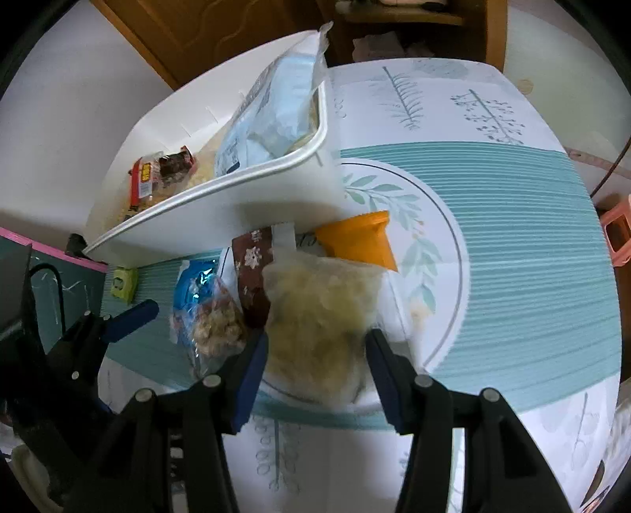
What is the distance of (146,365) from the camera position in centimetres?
20.5

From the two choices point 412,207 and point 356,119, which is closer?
point 412,207

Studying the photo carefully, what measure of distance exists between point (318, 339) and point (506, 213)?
0.555ft

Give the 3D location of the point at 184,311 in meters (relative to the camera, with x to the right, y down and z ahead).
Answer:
(-0.111, 0.034, 0.179)

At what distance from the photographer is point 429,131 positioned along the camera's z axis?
185 millimetres

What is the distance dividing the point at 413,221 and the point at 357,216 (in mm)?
43

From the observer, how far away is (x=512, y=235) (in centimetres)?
13.6

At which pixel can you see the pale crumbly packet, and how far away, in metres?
(320, 308), 0.123 metres

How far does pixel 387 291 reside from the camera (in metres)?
0.137

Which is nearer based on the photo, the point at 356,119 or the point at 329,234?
the point at 329,234

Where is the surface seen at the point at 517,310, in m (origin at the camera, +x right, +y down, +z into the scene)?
(0.138, 0.027, 0.122)

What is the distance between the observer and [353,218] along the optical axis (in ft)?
0.530

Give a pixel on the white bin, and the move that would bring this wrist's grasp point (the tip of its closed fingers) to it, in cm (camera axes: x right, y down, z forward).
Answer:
[221, 209], offset (-6.1, -7.5, 1.0)

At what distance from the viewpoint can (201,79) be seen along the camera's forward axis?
22.1 cm

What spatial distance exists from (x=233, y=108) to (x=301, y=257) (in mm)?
292

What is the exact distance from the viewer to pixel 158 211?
0.129 meters

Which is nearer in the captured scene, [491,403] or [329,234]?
[491,403]

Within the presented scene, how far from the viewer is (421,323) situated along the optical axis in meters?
0.143

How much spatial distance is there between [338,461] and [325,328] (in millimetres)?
103
